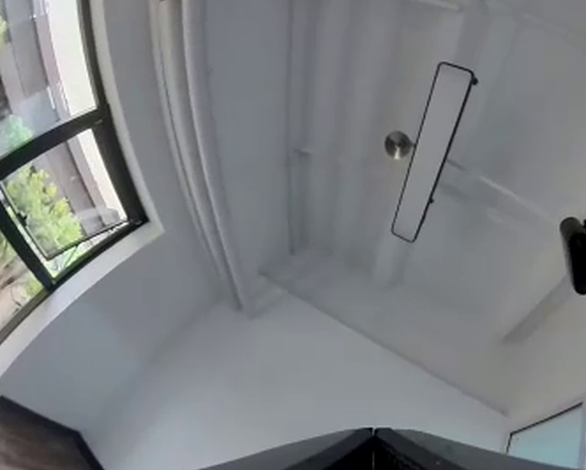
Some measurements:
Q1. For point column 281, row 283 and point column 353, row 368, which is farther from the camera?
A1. Of point column 281, row 283 and point column 353, row 368, the one sitting further away is point column 281, row 283.

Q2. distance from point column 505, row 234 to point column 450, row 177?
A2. The segment joining point column 505, row 234 and point column 450, row 177 has a length of 0.66 m.

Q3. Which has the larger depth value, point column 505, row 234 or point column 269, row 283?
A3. Given point column 505, row 234 and point column 269, row 283, the farther one from the lens is point column 269, row 283.

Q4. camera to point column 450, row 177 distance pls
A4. The z-distance from the camera to point column 450, row 177 is 1.90 m.

